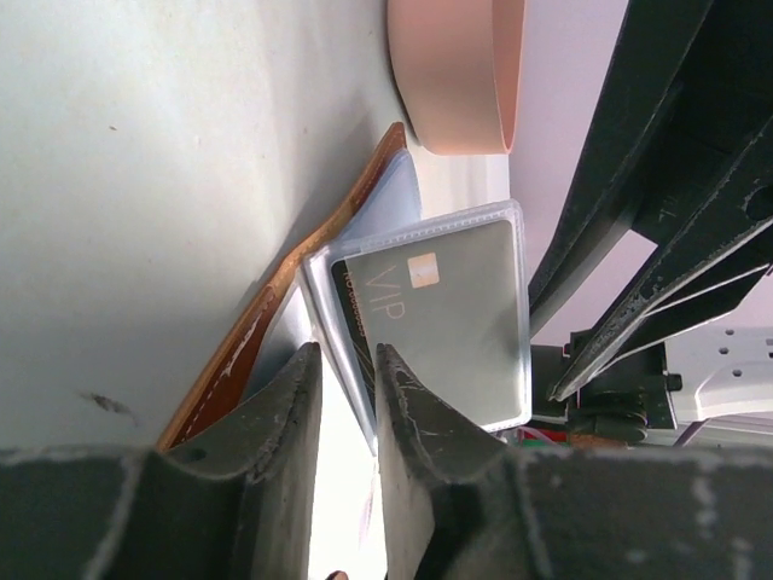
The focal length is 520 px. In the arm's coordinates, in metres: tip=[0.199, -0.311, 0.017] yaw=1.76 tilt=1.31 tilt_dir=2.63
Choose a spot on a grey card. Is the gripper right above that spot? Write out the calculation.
Grey card: at (453, 319)
Where the gripper would land: (302, 351)
Error right in the image ≈ 0.025 m
Error up in the image ≈ 0.008 m
Image right, in the arm's axes = (cos(yaw), sin(yaw)) = (cos(1.76), sin(1.76)) = (-0.188, 0.982)
Image up, in the arm's axes = (-sin(yaw), cos(yaw)) = (-0.982, -0.188)
Move = error right * image right + error up * image up = 0.025 * (-0.188, 0.982) + 0.008 * (-0.982, -0.188) = (-0.013, 0.023) m
New position = tip + move = (0.199, -0.311) + (-0.013, 0.023) = (0.186, -0.288) m
Distance to move = sqrt((-0.013)^2 + 0.023^2) = 0.026 m
Lined up (within 0.02 m)? 0.026 >= 0.02, so no
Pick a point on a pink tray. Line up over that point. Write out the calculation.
Pink tray: at (453, 73)
Where the gripper would land: (302, 351)
Error right in the image ≈ 0.071 m
Error up in the image ≈ 0.100 m
Image right, in the arm's axes = (cos(yaw), sin(yaw)) = (cos(1.76), sin(1.76)) = (-0.188, 0.982)
Image up, in the arm's axes = (-sin(yaw), cos(yaw)) = (-0.982, -0.188)
Move = error right * image right + error up * image up = 0.071 * (-0.188, 0.982) + 0.100 * (-0.982, -0.188) = (-0.112, 0.051) m
New position = tip + move = (0.199, -0.311) + (-0.112, 0.051) = (0.087, -0.260) m
Distance to move = sqrt((-0.112)^2 + 0.051^2) = 0.123 m
Lined up before the move (within 0.02 m)? 0.123 >= 0.02, so no
